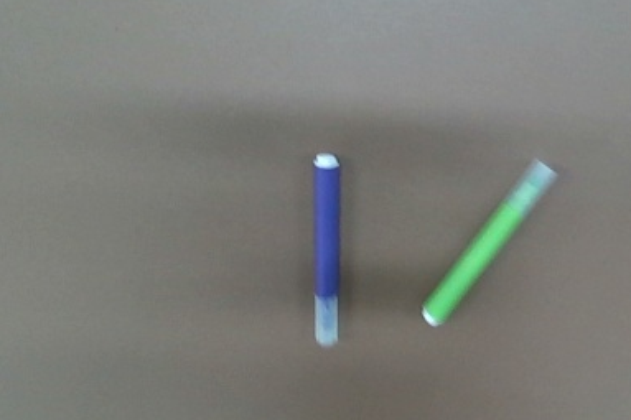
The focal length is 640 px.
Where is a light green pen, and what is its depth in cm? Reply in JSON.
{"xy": [514, 208], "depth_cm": 39.1}
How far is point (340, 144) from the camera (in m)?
0.377
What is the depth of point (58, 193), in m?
0.387
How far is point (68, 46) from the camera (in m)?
0.353
